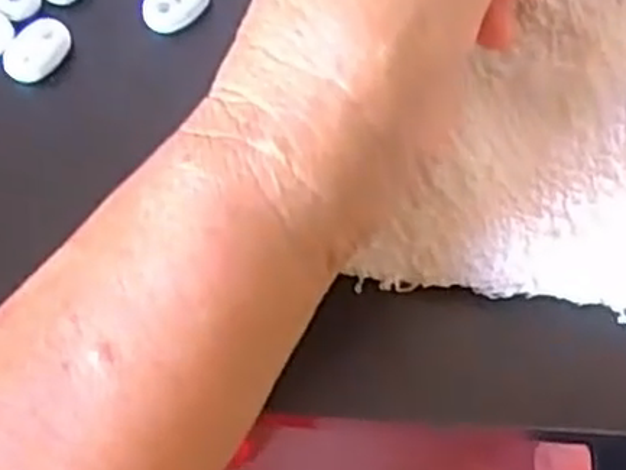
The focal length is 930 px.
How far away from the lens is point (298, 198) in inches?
7.56

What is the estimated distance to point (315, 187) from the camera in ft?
0.631

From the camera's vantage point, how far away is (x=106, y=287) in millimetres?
191

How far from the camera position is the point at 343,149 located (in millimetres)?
191

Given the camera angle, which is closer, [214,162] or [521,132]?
[214,162]

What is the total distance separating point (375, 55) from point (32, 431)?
10.3cm

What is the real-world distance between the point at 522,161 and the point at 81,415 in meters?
0.133

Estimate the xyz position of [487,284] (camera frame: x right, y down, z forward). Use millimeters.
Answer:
(46, 13, 243)

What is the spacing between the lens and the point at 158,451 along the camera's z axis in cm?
19.3

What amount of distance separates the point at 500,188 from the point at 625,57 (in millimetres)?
56

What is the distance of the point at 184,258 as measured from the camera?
18.9 centimetres

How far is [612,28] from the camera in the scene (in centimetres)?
26.3

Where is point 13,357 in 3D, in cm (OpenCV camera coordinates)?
(-6.1, 2.5, 19.2)

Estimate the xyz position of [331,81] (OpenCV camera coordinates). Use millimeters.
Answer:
(4, -31, 188)

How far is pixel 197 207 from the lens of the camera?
18.9 cm

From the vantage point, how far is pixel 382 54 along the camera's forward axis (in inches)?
7.30

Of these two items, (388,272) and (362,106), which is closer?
(362,106)

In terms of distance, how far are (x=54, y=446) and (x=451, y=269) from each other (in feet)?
0.356

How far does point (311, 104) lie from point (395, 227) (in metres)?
0.065

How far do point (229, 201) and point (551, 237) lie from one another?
9.3 centimetres

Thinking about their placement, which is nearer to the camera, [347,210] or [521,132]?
[347,210]
